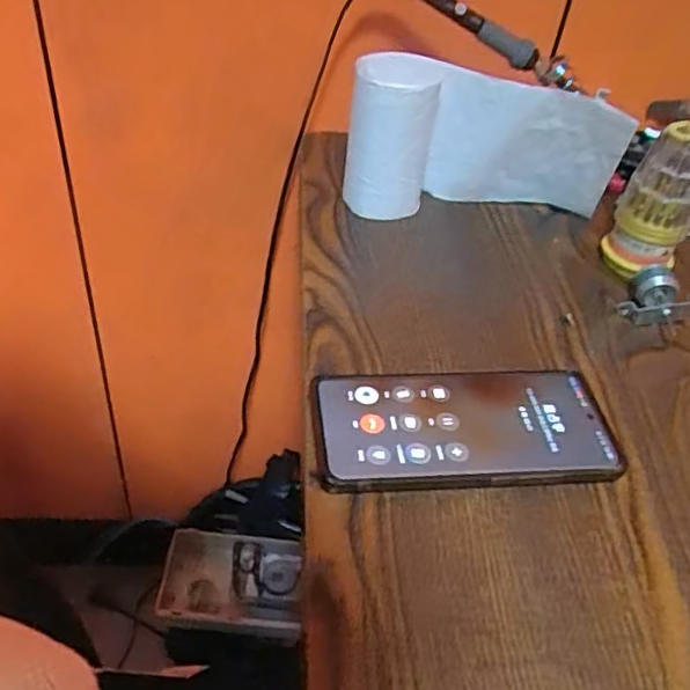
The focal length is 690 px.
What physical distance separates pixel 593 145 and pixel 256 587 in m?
0.562

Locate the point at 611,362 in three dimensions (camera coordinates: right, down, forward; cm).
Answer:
(16.6, 1.1, 42.6)

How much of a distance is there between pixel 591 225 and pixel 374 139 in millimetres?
170

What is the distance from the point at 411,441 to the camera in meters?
0.352

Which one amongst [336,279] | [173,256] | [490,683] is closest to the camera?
[490,683]

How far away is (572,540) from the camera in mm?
328

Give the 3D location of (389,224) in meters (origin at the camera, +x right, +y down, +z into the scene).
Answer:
(0.034, -0.091, 0.518)

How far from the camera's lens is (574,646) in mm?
291

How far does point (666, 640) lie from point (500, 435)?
0.382 ft

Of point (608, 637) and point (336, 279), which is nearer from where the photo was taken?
point (608, 637)

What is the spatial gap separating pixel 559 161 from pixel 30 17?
19.71 inches

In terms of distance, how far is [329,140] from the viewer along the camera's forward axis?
60.4 centimetres

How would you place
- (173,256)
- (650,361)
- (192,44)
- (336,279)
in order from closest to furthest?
(650,361)
(336,279)
(192,44)
(173,256)

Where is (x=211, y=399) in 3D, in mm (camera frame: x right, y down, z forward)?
(-193, 79, 989)

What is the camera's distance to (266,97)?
0.543 meters

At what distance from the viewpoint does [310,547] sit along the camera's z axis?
0.317 meters

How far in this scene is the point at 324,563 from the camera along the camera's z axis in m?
0.311

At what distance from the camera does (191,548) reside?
31.64 inches

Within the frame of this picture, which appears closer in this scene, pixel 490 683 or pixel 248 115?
pixel 490 683

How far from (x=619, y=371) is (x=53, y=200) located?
63.5 cm

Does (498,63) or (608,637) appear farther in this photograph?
(498,63)

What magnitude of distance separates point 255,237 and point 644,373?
0.480 metres

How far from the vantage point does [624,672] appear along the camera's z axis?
28.6 centimetres
